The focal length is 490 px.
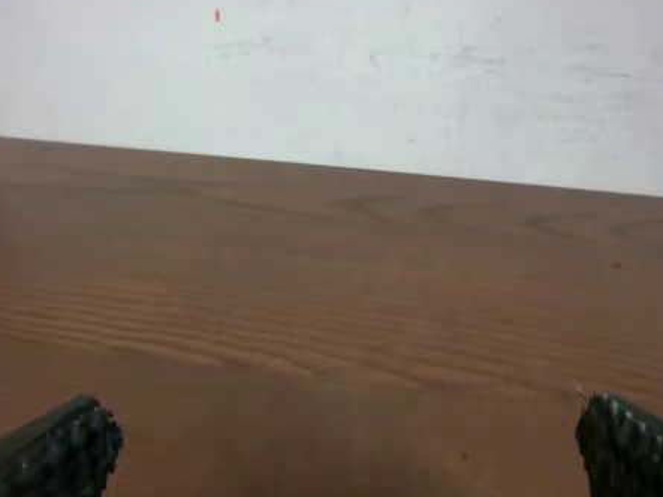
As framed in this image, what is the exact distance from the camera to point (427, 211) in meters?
0.525

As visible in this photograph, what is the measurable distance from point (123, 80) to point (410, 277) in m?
0.433

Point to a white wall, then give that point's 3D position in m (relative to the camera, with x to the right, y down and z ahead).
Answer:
[466, 59], at (0.150, -0.211, 0.537)

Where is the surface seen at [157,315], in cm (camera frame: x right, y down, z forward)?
(-12.9, 5.0, 36.5)

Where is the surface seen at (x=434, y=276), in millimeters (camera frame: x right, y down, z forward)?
(91, 24, 423)

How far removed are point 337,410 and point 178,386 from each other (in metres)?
0.101

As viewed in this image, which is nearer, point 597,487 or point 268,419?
point 597,487

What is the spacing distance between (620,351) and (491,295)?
0.335 ft

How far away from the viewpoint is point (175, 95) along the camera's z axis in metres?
0.599

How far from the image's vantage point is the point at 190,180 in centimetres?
56.5

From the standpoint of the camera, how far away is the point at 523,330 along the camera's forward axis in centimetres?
36.5

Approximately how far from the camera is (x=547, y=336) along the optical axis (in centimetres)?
36.1

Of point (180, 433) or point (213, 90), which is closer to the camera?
point (180, 433)

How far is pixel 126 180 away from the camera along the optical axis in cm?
55.8

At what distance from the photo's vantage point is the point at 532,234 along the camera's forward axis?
1.616ft

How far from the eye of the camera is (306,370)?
323 mm

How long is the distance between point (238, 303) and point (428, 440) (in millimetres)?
178
